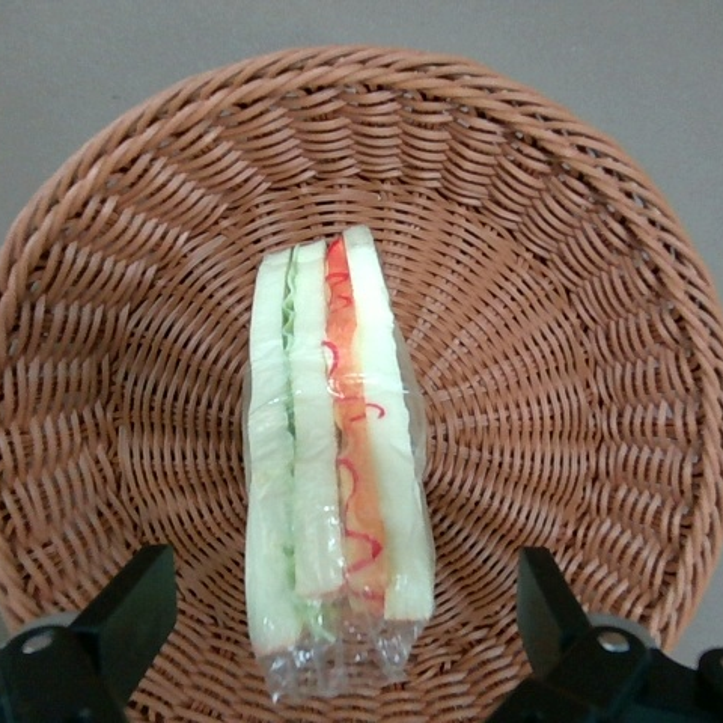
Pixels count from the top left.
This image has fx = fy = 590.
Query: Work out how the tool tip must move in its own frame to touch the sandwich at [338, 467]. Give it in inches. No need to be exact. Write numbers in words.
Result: left zero inches; up one inch; back zero inches
